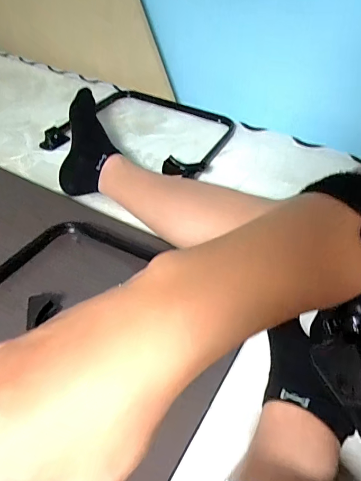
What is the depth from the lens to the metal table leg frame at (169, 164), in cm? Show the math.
Edge pixels: (52, 126), (214, 158)
True size across the view: about 32.9 cm
Size in the image = sqrt((214 - 52)^2 + (158 - 126)^2) = 165 px
Focal length: about 370 px
Depth = focal length * true size / size in the image = 370 * 32.9 / 165 = 73.8 cm
